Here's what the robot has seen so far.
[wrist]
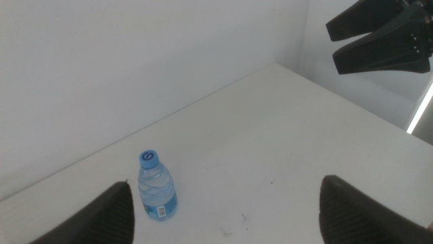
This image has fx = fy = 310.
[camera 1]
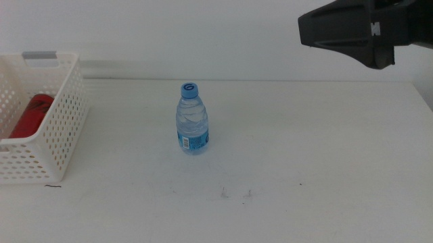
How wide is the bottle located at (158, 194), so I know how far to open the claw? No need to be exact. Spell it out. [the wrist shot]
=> six centimetres
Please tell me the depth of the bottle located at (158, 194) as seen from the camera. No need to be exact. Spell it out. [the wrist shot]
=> fifty-four centimetres
